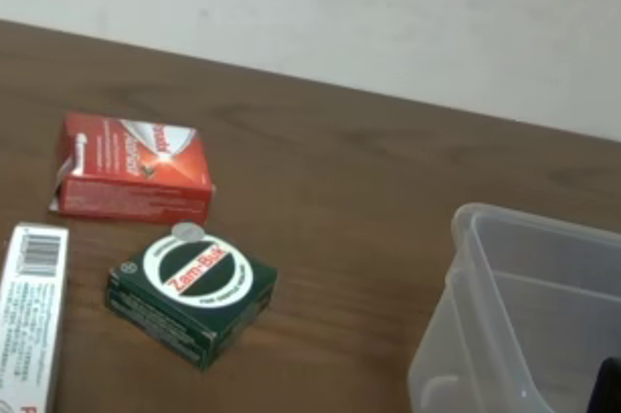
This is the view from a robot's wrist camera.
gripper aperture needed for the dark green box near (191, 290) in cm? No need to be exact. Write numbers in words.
six centimetres
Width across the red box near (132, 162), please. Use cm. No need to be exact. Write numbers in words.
nine centimetres
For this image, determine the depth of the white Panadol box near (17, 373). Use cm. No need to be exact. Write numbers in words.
twenty-three centimetres
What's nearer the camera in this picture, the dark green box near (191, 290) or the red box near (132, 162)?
the dark green box
